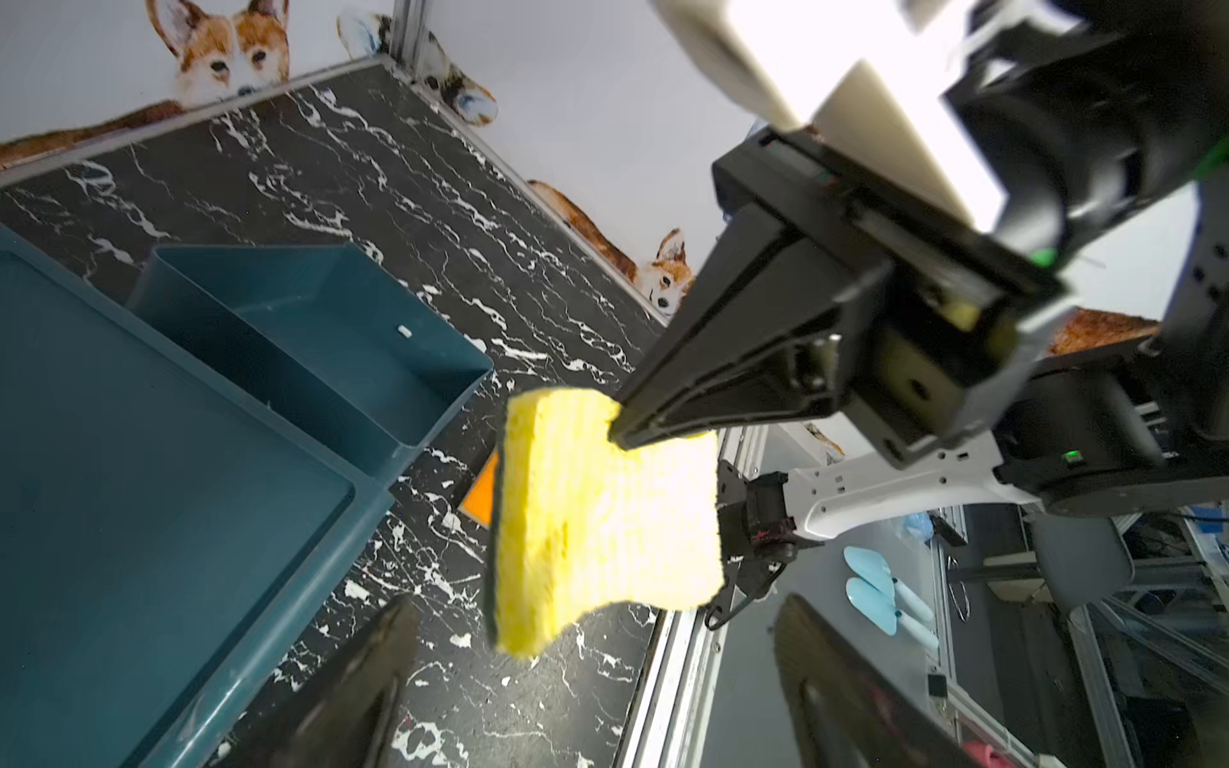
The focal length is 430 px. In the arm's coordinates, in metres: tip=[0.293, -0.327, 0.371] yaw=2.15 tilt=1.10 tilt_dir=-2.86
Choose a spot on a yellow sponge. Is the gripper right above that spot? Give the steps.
Yellow sponge: at (603, 526)
Going straight down, the gripper lands at: (563, 622)
Error right in the image ≈ 0.011 m
Error up in the image ≈ 0.024 m
Image right, in the arm's axes = (cos(yaw), sin(yaw)) = (cos(2.15), sin(2.15)) = (-0.547, 0.837)
Image up, in the arm's axes = (-sin(yaw), cos(yaw)) = (-0.837, -0.547)
Move = error right × image right + error up × image up = 0.011 × (-0.547, 0.837) + 0.024 × (-0.837, -0.547) = (-0.026, -0.004) m
Goal = tip + move = (0.293, -0.327) + (-0.026, -0.004) = (0.267, -0.331) m
Length of the move = √((-0.026)² + (-0.004)²) = 0.026 m
Lined up (within 0.02 m)? 0.026 ≥ 0.02, so no
